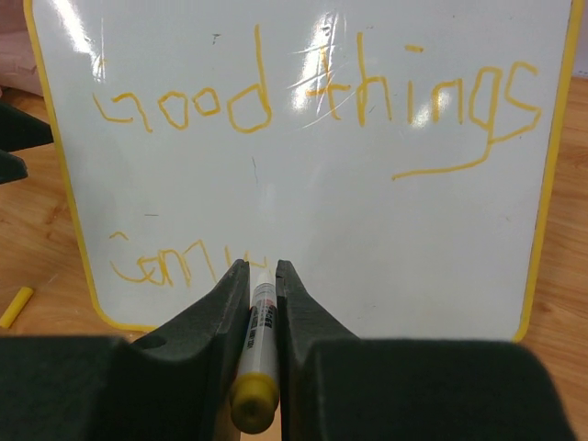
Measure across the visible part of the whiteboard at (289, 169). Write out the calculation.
Real size: about 34.1 cm
Opposite edges: (64, 169), (552, 169)
Size in pixels = 552 - 64 = 488 px
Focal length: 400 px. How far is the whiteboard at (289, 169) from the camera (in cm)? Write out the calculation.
Distance from the camera = focal length * real size / size in pixels = 400 * 34.1 / 488 = 28.0 cm
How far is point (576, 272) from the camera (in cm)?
34.6
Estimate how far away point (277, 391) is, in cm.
8.3
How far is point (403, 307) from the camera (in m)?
0.293
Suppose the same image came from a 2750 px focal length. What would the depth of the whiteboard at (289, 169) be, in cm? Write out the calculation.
Distance from the camera = focal length * real size / size in pixels = 2750 * 34.1 / 488 = 192.2 cm
